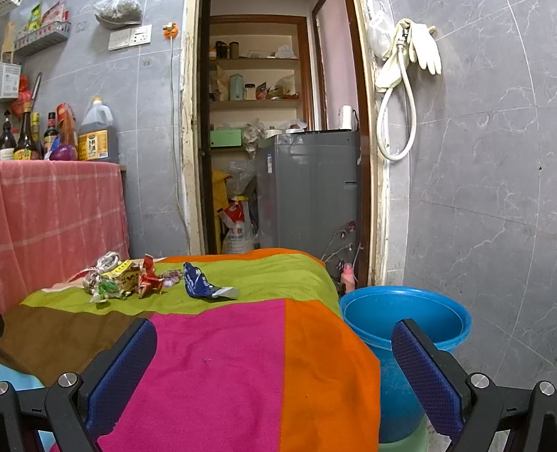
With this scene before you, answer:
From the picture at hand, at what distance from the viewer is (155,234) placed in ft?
3.001

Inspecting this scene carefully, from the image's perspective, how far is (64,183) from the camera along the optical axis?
46.0 centimetres

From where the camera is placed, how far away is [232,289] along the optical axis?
35.5 centimetres

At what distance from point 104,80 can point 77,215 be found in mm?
597

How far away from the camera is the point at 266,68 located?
2.126m

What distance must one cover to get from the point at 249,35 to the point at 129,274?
241.0cm

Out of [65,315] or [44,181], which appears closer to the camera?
[65,315]

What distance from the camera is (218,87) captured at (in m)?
2.017

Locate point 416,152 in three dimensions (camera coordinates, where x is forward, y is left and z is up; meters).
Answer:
(0.960, -0.529, 0.286)

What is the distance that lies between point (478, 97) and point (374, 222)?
2.098 ft

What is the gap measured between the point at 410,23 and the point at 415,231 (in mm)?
800

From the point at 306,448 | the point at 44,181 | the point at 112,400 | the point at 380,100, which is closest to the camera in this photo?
the point at 112,400

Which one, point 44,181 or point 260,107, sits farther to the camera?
point 260,107

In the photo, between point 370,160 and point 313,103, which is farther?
point 313,103

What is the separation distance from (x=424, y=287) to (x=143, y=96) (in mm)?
1247

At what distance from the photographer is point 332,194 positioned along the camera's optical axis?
140.2 centimetres

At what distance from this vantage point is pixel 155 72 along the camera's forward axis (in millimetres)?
813

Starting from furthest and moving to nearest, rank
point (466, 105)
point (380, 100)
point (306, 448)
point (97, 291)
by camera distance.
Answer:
point (380, 100) > point (466, 105) > point (97, 291) > point (306, 448)

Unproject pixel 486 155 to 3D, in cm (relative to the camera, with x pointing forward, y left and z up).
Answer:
(61.4, -58.9, 20.5)

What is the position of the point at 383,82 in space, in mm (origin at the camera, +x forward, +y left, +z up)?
(844, -368, 507)

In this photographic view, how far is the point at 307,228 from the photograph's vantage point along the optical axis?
1.402 metres

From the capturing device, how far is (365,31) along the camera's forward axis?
914 millimetres

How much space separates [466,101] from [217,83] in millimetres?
1877
